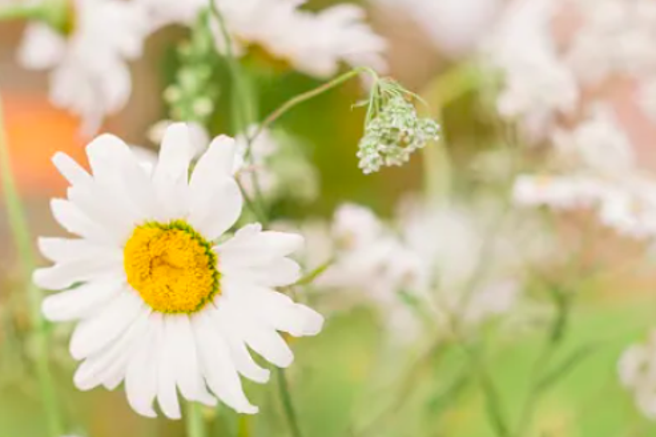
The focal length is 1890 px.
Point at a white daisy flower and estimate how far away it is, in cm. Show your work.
Location: (168, 276)
Edge pixels: (91, 143), (250, 412)
Span in pixels = √((250 - 91)² + (412 - 143)²) = 312 px
True span ≈ 5.5 cm
Depth = focal length × true span / span in pixels = 1890 × 5.5 / 312 = 33.3 cm
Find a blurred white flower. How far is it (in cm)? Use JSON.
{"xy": [262, 13], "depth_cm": 38.4}
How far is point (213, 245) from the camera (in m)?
0.331
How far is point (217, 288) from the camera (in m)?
0.334
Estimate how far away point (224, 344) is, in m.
0.333
